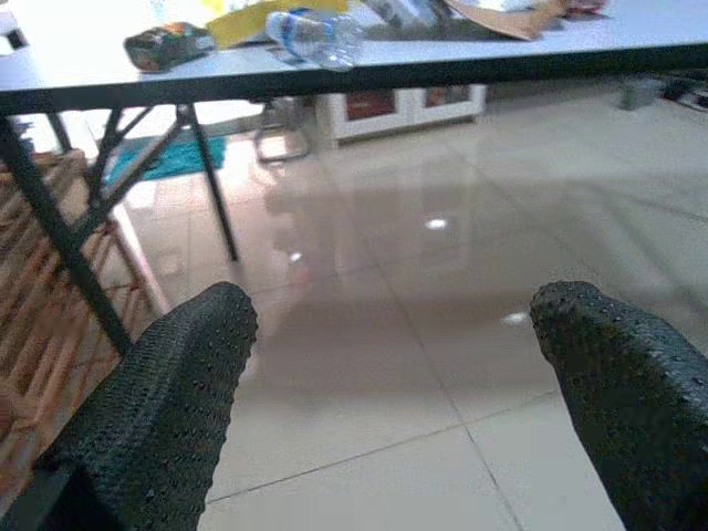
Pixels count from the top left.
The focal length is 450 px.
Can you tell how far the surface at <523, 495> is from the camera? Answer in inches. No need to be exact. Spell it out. Twenty-nine inches
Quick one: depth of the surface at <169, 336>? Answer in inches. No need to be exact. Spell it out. Three inches
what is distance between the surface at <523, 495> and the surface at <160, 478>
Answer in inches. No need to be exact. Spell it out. Thirty-three inches
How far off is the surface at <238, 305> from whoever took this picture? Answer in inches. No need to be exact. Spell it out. Four inches
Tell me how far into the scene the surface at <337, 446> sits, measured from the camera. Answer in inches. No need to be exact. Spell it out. Thirty-three inches
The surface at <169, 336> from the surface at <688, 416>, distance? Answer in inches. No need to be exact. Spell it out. Three inches
